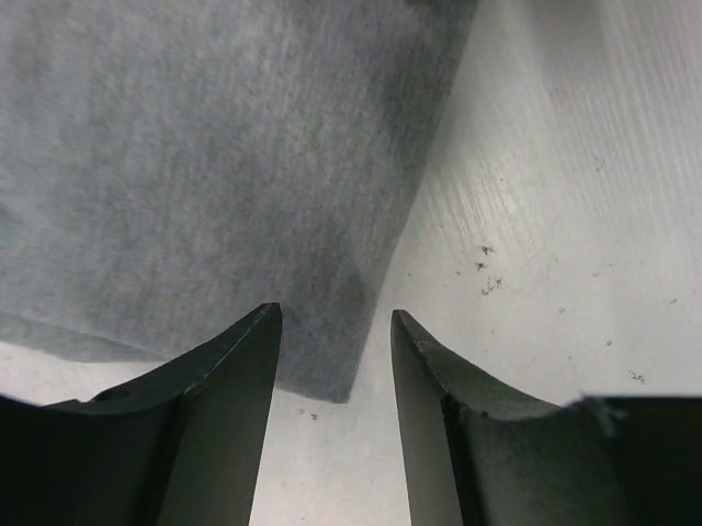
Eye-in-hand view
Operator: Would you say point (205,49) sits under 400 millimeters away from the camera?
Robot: yep
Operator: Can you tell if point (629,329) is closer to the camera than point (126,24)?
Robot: nope
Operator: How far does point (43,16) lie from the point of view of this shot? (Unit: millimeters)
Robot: 156 millimeters
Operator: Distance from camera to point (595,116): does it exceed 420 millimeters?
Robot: nope
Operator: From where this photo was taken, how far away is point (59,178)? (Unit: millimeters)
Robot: 170 millimeters
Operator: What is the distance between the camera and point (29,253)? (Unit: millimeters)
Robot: 177 millimeters
